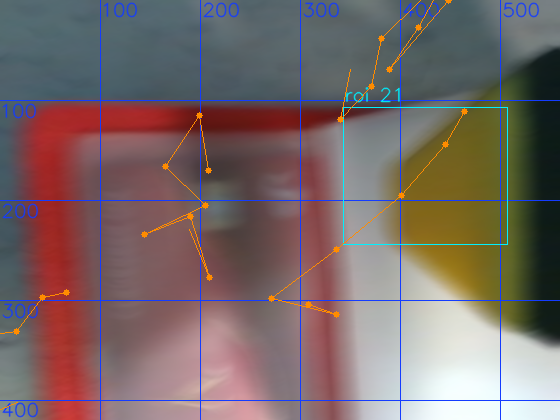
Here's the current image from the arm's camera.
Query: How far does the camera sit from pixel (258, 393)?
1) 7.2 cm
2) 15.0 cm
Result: 2
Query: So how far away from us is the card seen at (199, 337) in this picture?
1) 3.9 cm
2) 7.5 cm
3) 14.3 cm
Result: 3
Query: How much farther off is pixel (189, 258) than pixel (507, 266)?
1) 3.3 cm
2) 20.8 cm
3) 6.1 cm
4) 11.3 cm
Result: 3
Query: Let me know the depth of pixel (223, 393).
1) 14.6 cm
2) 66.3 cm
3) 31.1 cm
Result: 1
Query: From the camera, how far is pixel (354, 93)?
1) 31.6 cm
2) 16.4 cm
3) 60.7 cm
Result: 2
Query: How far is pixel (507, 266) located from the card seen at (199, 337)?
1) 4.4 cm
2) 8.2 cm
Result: 2
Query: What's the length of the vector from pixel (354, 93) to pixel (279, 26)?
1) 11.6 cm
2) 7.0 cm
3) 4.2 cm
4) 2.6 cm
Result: 4
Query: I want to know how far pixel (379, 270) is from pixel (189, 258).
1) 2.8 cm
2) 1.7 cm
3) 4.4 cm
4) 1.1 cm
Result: 3
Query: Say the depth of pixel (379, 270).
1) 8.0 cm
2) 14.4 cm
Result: 2
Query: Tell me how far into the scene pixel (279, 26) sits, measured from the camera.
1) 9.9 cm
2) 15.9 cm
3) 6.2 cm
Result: 2
